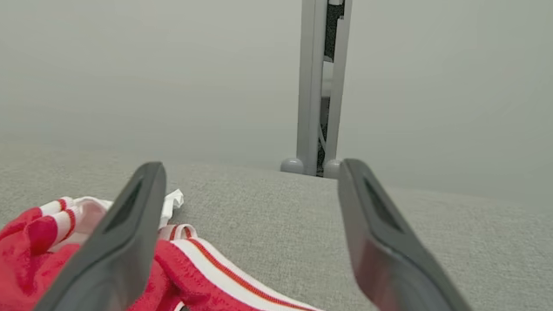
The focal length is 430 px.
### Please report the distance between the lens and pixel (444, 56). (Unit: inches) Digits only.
23.9

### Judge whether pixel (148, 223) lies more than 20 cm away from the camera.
no

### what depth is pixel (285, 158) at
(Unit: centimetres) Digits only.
72.1

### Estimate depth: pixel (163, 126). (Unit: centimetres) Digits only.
73.2

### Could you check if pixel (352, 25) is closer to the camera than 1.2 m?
yes

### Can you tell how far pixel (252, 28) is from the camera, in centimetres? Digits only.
63.2

